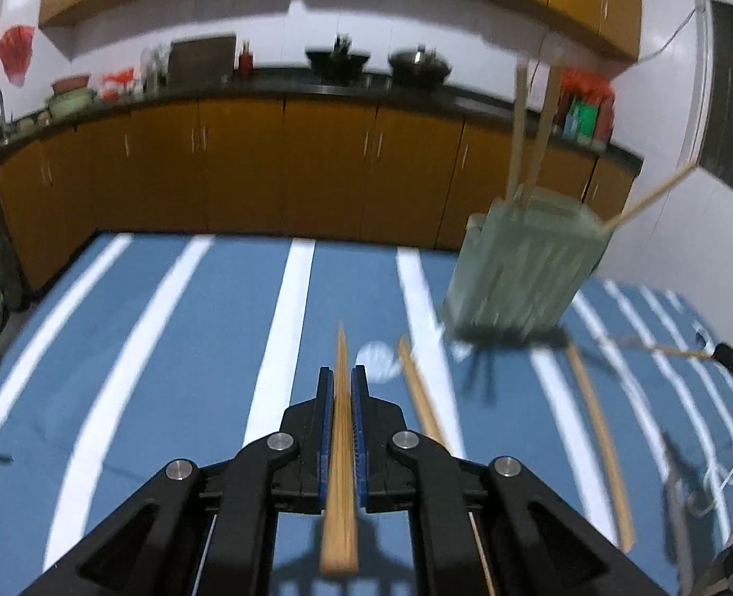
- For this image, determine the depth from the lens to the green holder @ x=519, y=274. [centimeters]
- 26.2 cm
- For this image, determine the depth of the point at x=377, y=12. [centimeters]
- 126.9 cm
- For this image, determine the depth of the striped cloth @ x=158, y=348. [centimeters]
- 24.3 cm
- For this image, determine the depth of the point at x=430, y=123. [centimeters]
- 121.4 cm
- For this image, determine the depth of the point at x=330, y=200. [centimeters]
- 141.8 cm
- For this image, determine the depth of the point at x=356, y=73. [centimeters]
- 125.7 cm
